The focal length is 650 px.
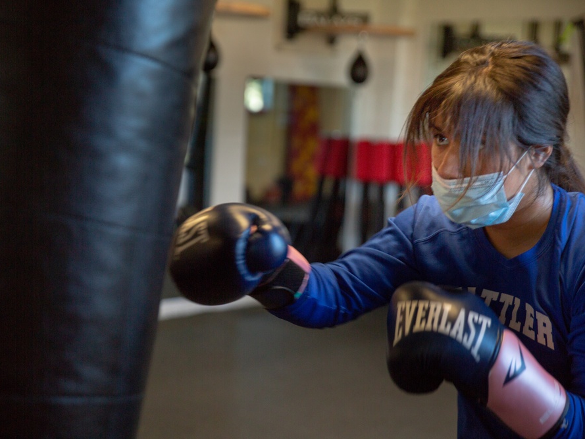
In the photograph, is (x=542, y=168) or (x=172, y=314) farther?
(x=172, y=314)

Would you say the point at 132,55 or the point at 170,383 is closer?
the point at 132,55

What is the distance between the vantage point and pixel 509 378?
36.8 inches

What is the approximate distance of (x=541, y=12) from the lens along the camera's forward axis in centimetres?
435

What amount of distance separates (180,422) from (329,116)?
9.43 feet

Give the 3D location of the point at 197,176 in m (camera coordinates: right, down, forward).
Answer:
(-0.63, -0.28, 4.30)

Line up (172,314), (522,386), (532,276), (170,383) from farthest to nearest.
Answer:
(172,314)
(170,383)
(532,276)
(522,386)

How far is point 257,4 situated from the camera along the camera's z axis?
4337 millimetres

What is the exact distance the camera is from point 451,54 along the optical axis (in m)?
4.78

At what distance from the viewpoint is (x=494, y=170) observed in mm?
1070

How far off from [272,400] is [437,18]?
10.5 ft

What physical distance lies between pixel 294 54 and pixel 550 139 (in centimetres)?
373

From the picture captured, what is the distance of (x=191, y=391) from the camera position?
3.02 metres

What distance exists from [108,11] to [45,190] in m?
0.29

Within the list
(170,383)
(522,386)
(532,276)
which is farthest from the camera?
(170,383)

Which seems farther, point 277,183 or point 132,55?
point 277,183

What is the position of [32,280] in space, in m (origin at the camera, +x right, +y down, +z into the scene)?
(-0.40, 0.09, 0.99)

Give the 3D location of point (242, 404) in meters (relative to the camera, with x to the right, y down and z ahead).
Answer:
(-0.23, 0.83, 2.91)

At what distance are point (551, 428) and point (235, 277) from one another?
52cm

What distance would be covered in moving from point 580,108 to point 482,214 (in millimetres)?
3268

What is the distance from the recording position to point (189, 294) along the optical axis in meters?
1.08

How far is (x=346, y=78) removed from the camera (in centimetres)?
495

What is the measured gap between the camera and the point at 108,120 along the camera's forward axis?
102 cm
